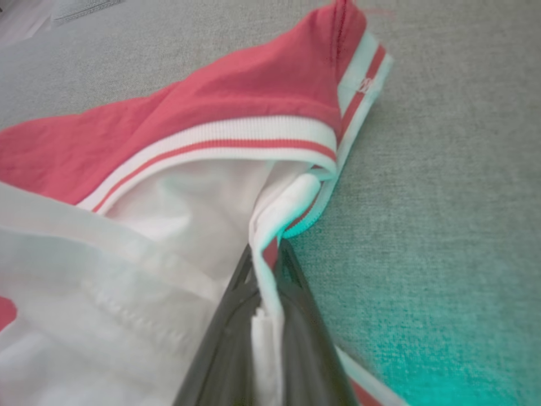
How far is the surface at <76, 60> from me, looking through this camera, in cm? 21.4 centimetres
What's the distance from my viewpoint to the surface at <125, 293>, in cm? 8.7 centimetres
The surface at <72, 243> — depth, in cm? 9.2 centimetres
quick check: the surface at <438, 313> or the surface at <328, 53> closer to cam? the surface at <438, 313>
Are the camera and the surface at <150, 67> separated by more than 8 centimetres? yes
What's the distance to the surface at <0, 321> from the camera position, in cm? 10.9 centimetres
